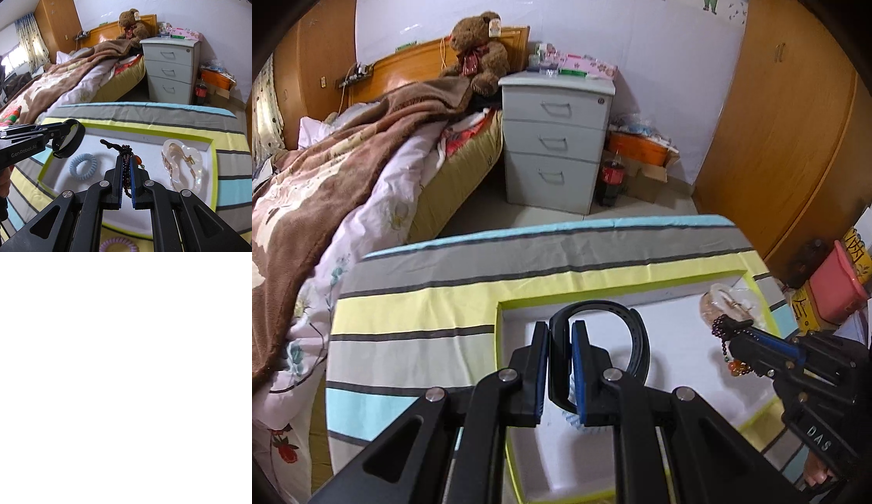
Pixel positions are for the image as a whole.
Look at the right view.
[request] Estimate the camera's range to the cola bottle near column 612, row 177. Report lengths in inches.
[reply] About 38.3 inches
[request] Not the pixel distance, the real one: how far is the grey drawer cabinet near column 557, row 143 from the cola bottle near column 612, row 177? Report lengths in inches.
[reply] About 11.8 inches
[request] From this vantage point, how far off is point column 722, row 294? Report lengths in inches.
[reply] About 7.6 inches
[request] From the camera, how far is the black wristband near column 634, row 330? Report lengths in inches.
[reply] About 5.0 inches
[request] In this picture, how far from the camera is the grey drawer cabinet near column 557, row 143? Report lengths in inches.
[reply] About 32.0 inches
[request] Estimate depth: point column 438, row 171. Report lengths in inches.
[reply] About 22.5 inches
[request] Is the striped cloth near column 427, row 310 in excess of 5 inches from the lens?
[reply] Yes
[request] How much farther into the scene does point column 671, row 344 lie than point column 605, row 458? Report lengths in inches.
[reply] About 2.4 inches
